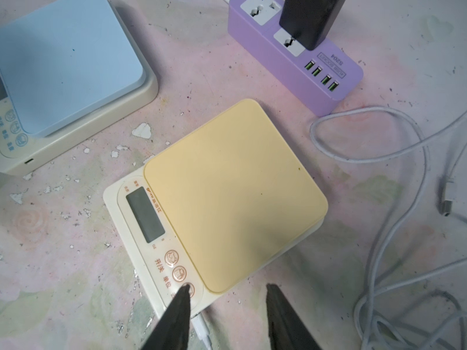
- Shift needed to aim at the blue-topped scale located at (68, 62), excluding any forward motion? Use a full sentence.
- The in-plane displacement between the gripper axis and the blue-topped scale amounts to 158 mm to the left and 100 mm up.
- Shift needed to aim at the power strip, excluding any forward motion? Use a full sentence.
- The in-plane displacement between the gripper axis and the power strip amounts to 95 mm to the right and 89 mm up.
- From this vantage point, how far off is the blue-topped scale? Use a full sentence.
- Looking through the camera, the blue-topped scale is about 197 mm away.
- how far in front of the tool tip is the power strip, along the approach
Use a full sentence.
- The approach depth from the fingertips to the power strip is about 161 mm.
